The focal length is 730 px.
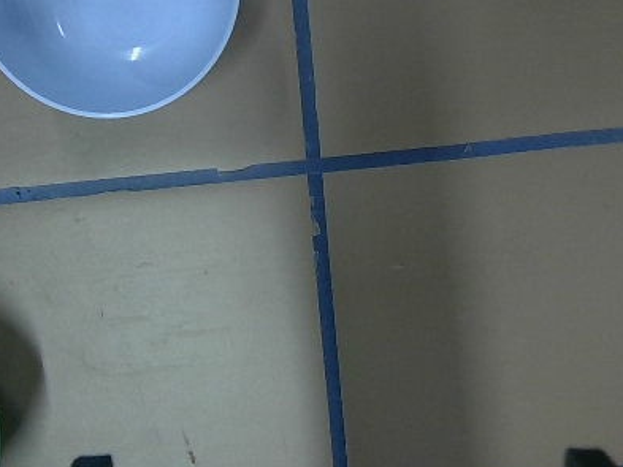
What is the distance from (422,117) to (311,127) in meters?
0.073

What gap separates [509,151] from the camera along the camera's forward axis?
49.1cm

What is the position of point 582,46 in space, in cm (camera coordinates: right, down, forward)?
(17.6, -12.2, 48.3)

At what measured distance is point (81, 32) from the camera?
45.5 cm

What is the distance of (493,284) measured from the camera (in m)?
0.506

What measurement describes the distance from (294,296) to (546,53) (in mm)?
230

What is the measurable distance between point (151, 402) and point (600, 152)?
0.346 m

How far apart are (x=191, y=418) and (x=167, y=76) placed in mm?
234

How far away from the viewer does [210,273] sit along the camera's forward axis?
493 mm

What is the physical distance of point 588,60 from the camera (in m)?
0.485

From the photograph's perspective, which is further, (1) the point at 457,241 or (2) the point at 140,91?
(1) the point at 457,241

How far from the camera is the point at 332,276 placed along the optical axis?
49.8cm

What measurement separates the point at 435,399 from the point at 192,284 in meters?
0.185

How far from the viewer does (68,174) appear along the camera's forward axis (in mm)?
476

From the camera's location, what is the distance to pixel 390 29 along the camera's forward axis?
1.552ft

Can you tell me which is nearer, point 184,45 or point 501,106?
point 184,45

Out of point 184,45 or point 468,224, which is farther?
point 468,224

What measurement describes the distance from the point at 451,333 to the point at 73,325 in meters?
0.256

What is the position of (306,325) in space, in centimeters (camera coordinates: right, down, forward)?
(-0.3, 6.2, 50.3)

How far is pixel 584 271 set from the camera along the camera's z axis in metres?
0.509

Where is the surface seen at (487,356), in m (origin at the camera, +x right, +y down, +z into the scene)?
(0.120, 0.085, 0.514)
